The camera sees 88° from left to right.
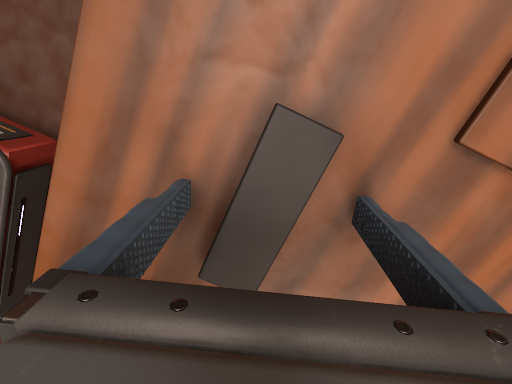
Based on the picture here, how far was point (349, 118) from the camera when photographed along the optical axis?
18.5 cm

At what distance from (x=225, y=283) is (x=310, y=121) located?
14.2 centimetres

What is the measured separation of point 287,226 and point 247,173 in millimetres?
50

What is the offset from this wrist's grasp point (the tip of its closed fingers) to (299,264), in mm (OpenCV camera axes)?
(25, 55, 20)

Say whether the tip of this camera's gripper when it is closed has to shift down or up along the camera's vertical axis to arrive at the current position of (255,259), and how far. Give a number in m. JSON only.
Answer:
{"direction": "down", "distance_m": 0.045}

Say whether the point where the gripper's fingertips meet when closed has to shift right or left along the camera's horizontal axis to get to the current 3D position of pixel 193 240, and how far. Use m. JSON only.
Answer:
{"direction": "left", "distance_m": 0.066}

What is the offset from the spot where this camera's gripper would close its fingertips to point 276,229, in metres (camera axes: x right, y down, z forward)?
(0.002, 0.021, -0.011)

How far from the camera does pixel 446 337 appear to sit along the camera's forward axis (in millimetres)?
66

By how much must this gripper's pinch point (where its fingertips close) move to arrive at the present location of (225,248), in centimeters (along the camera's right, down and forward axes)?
(-3.7, 3.6, -0.3)

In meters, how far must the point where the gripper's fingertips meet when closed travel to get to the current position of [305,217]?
0.030

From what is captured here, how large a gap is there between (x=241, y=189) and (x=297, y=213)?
4.4 centimetres

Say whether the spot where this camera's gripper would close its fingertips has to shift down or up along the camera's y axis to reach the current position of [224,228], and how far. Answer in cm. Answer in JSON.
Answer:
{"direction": "down", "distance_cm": 2.0}

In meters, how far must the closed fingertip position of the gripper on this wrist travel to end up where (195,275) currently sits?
0.100

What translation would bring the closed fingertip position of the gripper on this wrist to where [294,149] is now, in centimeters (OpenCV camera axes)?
(1.3, -3.6, -3.1)

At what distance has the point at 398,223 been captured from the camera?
158 millimetres

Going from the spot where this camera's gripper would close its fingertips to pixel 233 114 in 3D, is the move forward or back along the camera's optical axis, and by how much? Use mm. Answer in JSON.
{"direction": "back", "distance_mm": 20}

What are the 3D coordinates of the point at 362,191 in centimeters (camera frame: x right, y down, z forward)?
(8.2, 0.0, 20.3)

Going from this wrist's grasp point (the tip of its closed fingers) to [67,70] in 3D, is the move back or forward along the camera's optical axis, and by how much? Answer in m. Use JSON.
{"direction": "forward", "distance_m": 0.419}

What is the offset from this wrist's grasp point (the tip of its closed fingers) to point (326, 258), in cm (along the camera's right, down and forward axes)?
(4.7, 4.9, 1.6)

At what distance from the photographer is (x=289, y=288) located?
23.6cm
